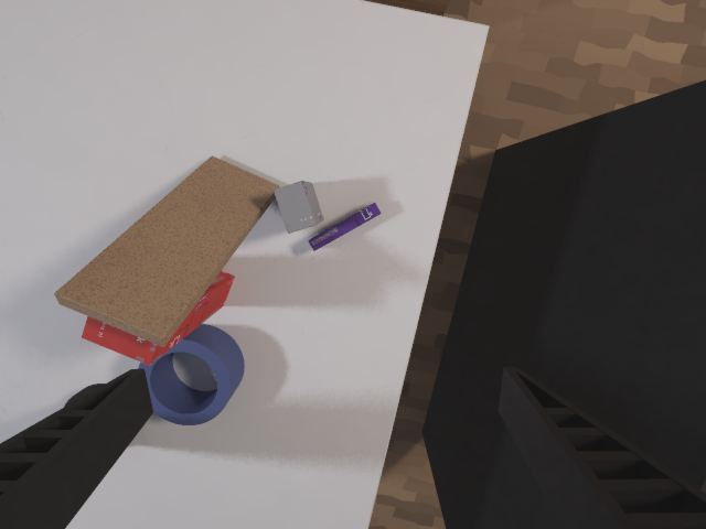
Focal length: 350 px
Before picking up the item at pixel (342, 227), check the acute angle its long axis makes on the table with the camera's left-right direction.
approximately 29 deg
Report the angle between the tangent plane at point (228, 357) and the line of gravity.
approximately 0 deg
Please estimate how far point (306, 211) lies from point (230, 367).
approximately 7.9 inches
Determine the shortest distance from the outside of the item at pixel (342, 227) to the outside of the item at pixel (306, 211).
approximately 0.4 inches
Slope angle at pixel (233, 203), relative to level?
approximately 55 deg
